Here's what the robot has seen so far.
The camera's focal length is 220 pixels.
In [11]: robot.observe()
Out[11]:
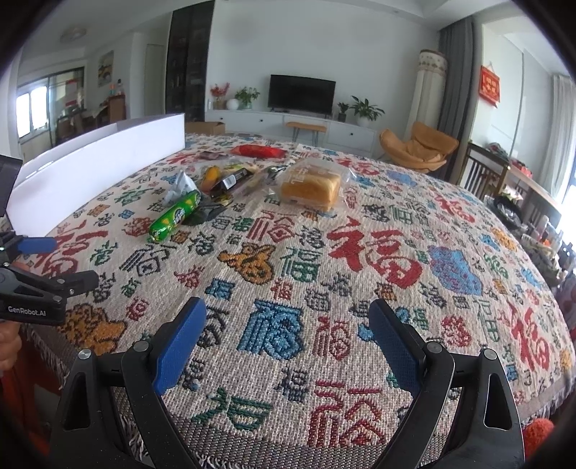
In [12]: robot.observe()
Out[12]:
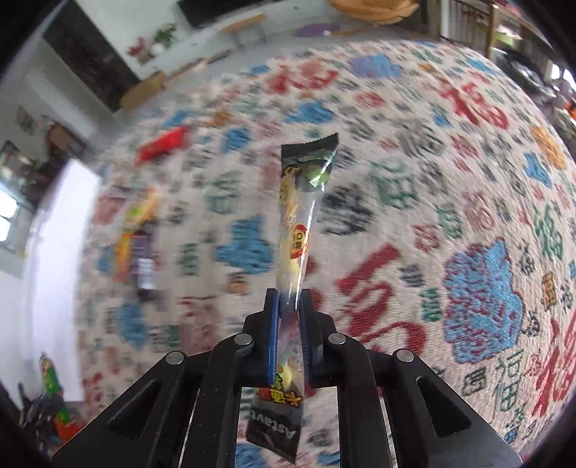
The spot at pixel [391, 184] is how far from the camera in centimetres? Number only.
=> 17.7
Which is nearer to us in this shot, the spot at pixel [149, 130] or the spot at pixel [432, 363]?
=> spot at pixel [432, 363]
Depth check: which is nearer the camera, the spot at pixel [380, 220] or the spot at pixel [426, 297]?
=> spot at pixel [426, 297]
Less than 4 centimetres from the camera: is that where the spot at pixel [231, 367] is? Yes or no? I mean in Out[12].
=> no
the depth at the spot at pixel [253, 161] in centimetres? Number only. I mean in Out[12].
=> 23.3
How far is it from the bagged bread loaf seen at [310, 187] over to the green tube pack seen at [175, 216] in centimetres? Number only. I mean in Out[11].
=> 17.2
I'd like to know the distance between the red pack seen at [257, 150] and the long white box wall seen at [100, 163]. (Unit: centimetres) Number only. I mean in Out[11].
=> 33.4
